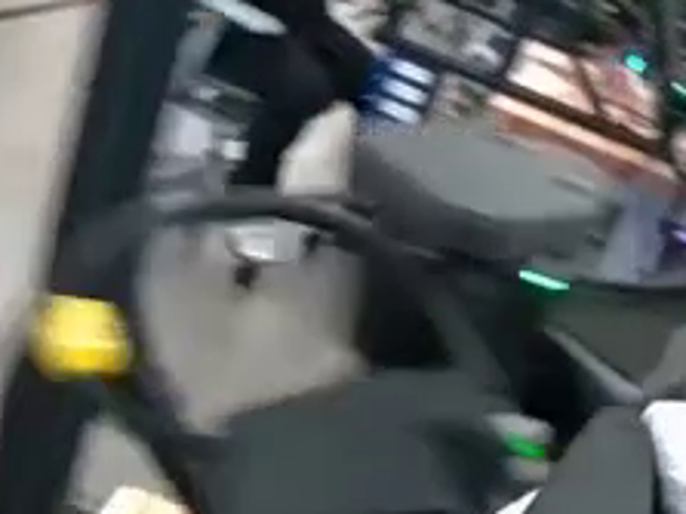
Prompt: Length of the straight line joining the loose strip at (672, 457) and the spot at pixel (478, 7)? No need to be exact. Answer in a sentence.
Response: The vector from the loose strip at (672, 457) to the spot at pixel (478, 7) has a length of 230 cm.

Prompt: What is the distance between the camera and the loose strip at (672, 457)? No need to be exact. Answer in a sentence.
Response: The loose strip at (672, 457) appears at a camera distance of 8 cm.

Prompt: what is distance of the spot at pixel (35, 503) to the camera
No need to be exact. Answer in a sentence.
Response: The depth of the spot at pixel (35, 503) is 58 cm.

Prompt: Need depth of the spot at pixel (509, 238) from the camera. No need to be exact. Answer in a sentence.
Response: The z-distance from the camera to the spot at pixel (509, 238) is 24 cm.

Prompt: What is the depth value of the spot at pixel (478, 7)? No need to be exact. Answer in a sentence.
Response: Along the camera's viewing axis, the spot at pixel (478, 7) is 229 cm out.

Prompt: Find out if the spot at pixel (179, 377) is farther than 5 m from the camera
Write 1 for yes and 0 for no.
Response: 0

